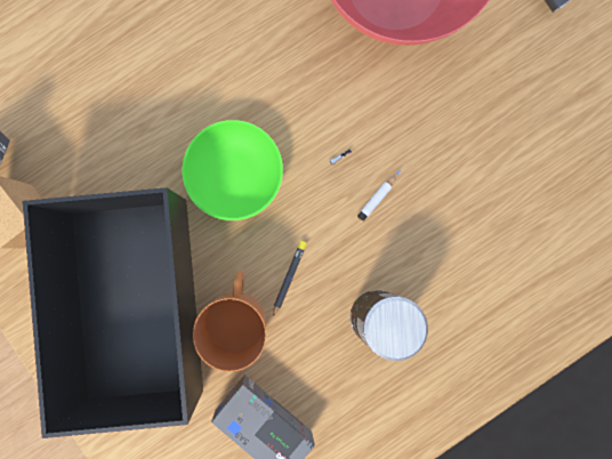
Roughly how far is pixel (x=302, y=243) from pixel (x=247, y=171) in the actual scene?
0.12 m.
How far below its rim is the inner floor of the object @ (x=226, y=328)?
0.10 m.
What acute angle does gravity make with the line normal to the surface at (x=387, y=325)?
0 degrees.
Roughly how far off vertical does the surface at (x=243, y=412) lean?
90 degrees.
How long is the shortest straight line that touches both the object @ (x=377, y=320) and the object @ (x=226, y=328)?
0.11 m.
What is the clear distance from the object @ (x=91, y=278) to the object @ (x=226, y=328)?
0.01 m.
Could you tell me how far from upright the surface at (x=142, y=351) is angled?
90 degrees.
